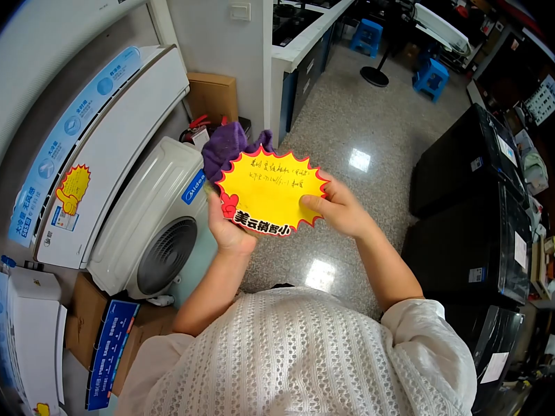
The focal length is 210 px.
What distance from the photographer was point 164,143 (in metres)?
0.84

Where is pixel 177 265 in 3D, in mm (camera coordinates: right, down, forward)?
(-557, 320, 1063)

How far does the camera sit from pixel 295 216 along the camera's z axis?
1.020ft

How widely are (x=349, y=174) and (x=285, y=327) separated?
1442 mm

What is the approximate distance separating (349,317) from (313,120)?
167.2 centimetres

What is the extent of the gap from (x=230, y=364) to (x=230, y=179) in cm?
22.4

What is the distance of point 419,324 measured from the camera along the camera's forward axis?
0.19m

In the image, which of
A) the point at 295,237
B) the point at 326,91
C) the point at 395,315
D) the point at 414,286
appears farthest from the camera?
the point at 326,91

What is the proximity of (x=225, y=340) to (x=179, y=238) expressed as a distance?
0.85m

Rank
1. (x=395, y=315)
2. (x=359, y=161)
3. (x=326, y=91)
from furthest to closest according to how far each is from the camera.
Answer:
(x=326, y=91) > (x=359, y=161) > (x=395, y=315)

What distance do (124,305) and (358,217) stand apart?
84.0 cm

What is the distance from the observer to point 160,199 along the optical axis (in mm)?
783

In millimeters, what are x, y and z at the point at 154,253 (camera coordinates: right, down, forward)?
(-528, 193, 791)

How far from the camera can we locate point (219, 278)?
1.013 ft

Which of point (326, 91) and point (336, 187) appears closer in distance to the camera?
point (336, 187)

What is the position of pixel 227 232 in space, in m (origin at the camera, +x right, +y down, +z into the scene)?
(-0.073, 0.036, 0.304)

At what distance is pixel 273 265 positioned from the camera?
1.31m

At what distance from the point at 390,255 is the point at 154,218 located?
0.82 metres

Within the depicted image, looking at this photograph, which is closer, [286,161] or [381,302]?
[286,161]

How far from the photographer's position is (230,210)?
295 millimetres

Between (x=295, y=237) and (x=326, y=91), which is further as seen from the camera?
(x=326, y=91)

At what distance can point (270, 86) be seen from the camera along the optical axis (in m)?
0.94

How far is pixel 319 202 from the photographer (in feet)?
0.91
